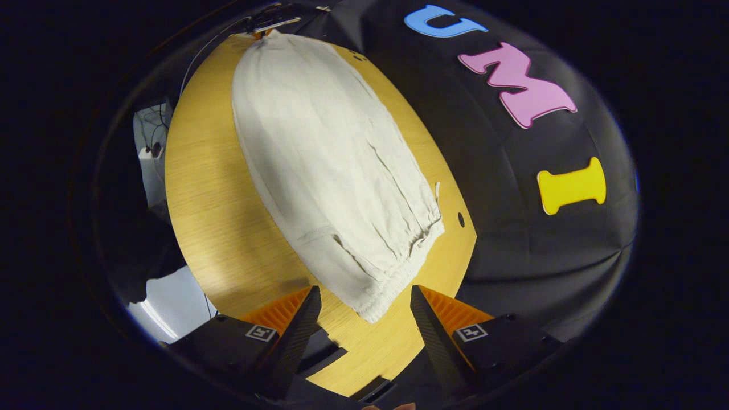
The distance from the camera to the black cloth wall located at (x=512, y=239) is 0.51 m.
Going straight from the black cloth wall located at (x=512, y=239) to the wooden table located at (x=216, y=216) covers 0.79 m.
In this photo, of the gathered elastic waist located at (x=401, y=270) and the wooden table located at (x=216, y=216), the more distant one is the gathered elastic waist.
The distance of the surface at (x=263, y=246) from the gathered elastic waist located at (x=401, y=270) is about 0.18 m.
Between the surface at (x=263, y=246) and the surface at (x=399, y=290), the one that comes first in depth is the surface at (x=263, y=246).
Going straight from the surface at (x=399, y=290) to the surface at (x=413, y=209) covers 0.16 m.
